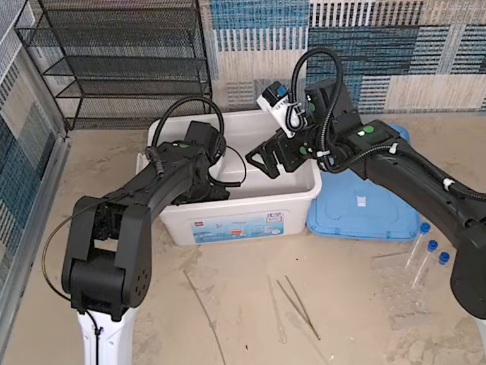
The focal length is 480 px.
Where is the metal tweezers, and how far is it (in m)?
(305, 316), 0.901 m
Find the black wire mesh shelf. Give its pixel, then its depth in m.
(101, 52), 1.109 m
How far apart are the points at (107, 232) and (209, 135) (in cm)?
31.2
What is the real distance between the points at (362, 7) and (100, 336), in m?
0.834
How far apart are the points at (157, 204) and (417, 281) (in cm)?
52.4
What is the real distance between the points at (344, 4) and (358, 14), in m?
0.044
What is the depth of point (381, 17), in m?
1.074
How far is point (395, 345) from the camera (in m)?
0.867
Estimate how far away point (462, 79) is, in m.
1.212
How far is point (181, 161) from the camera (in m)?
0.734
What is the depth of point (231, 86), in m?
1.202
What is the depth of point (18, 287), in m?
0.977
